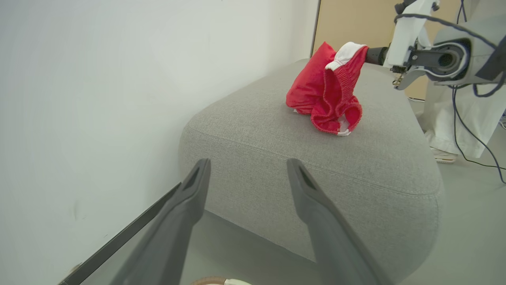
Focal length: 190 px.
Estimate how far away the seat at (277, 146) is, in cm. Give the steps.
Physical span: about 47.8 cm
Opposite edges: (188, 122), (442, 191)
Span in the image = sqrt((442 - 188)^2 + (191 - 122)^2) = 263 px
Distance = focal length * physical span / span in the image = 190 * 47.8 / 263 = 34.5 cm
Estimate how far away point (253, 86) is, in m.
0.586
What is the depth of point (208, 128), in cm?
41.3
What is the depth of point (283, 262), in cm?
48.5
